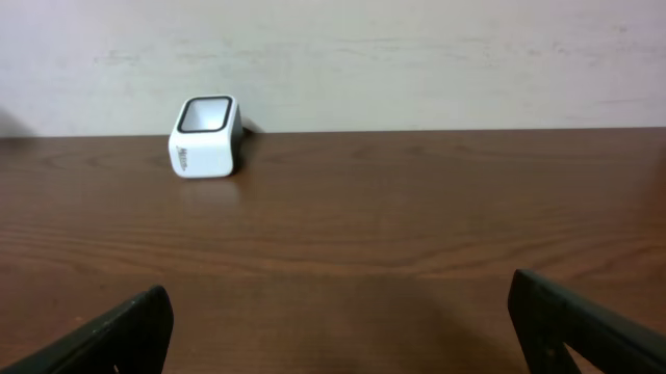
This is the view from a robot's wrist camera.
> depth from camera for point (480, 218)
0.380 meters from the camera.
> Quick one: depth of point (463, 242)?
0.348 meters or so.
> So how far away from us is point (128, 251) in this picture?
Looks like 0.358 meters.
